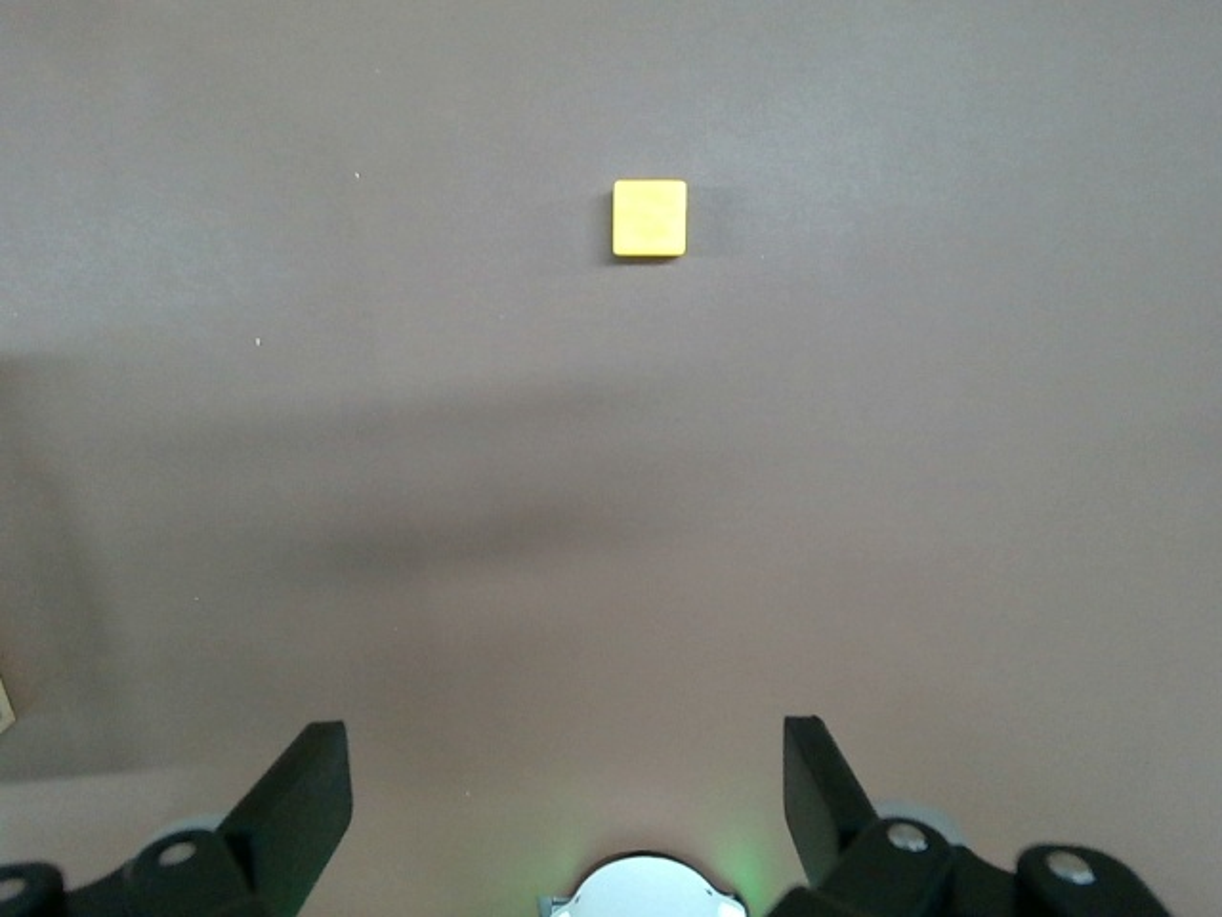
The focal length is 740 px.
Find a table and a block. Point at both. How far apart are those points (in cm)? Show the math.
Table: at (957, 478), depth ≈ 59.5 cm
Block: at (652, 218), depth ≈ 51.1 cm
Offset in the image plane ≈ 31.0 cm
Depth offset = 59.5 - 51.1 = 8.4 cm
Total distance = √(offset in the image plane² + depth offset²) = √(31.0² + 8.4²) = 32.1 cm
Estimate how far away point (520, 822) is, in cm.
69.5
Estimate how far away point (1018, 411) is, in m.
0.580
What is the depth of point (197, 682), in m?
0.671
